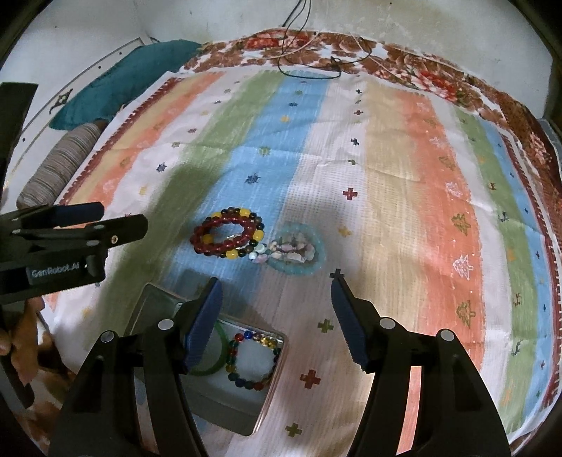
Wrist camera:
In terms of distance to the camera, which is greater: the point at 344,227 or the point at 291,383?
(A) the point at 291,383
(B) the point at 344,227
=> B
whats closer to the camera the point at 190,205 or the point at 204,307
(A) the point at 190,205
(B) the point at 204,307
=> B
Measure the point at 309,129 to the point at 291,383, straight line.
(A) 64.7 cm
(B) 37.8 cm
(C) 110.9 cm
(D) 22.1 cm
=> B
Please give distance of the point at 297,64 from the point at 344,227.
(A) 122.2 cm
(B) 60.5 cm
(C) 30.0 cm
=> B
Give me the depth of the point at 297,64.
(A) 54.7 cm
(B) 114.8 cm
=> A
